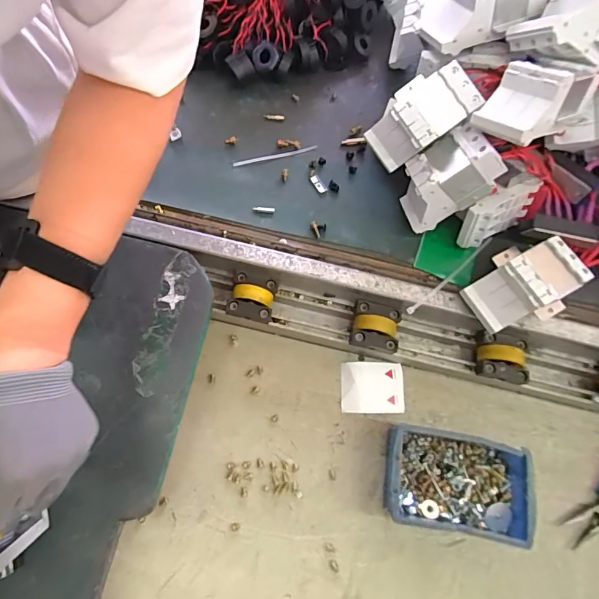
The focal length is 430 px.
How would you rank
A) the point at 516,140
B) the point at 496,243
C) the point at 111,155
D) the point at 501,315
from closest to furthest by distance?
1. the point at 111,155
2. the point at 516,140
3. the point at 501,315
4. the point at 496,243

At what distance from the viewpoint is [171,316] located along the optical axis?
43.4 cm

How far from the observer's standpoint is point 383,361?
0.538m

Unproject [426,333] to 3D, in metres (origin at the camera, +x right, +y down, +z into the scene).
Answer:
(0.151, 0.039, 0.542)

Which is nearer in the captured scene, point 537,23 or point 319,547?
point 537,23

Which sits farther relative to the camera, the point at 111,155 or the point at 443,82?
the point at 443,82

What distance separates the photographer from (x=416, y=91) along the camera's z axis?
0.468 m

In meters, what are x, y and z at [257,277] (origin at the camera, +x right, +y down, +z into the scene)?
(-0.051, -0.027, 0.495)

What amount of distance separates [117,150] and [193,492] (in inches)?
14.40

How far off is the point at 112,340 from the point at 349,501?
311 mm

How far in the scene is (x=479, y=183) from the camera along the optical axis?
44.8cm

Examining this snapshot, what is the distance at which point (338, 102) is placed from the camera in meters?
0.569

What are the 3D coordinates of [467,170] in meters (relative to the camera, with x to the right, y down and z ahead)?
(0.166, -0.131, 0.439)

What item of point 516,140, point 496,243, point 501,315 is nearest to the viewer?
point 516,140

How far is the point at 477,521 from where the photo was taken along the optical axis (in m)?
0.475

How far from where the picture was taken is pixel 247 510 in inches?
18.59

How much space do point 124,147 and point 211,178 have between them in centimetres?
23.7

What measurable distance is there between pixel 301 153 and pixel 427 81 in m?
0.161

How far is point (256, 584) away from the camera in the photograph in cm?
45.4

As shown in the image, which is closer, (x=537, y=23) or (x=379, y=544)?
(x=537, y=23)

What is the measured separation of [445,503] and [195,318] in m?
0.325

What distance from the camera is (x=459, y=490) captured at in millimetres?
486

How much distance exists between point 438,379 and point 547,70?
1.110 ft
